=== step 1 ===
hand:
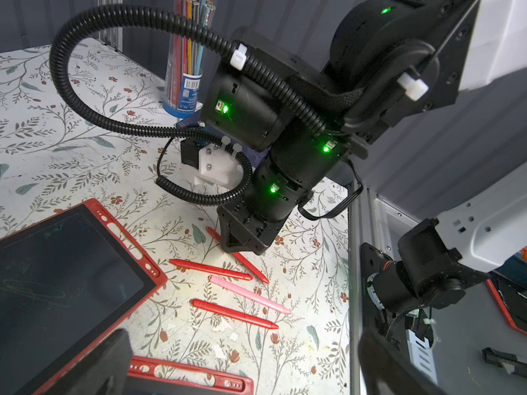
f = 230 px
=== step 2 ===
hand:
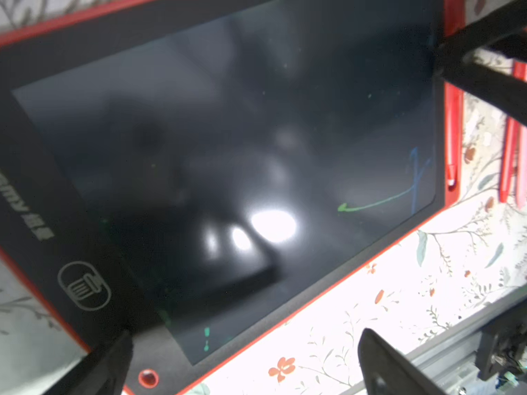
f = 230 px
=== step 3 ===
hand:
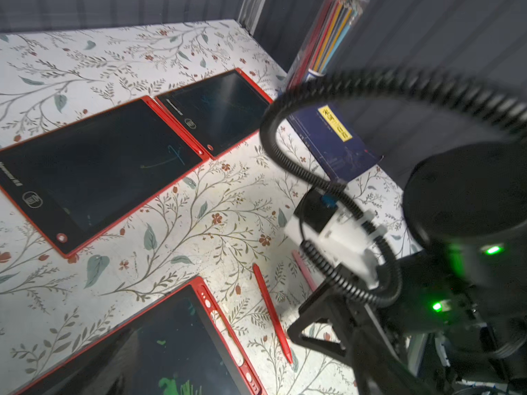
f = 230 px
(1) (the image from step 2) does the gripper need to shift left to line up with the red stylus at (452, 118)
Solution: no
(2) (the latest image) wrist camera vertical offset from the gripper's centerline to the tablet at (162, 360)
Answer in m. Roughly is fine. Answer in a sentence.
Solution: In the wrist view, the vertical jog that puts the tool tip in line with the tablet at (162, 360) is 0.14 m down.
